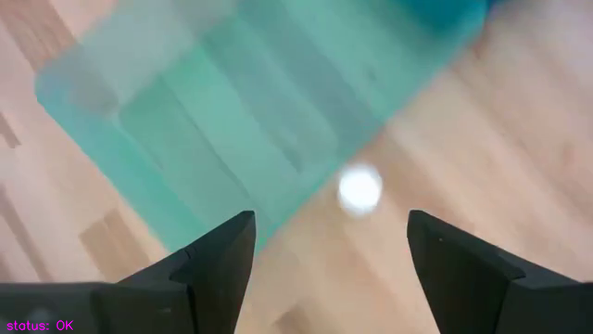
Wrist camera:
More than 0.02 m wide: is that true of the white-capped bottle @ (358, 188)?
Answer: Yes
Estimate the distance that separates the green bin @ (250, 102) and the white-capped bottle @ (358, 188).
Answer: 0.122 m
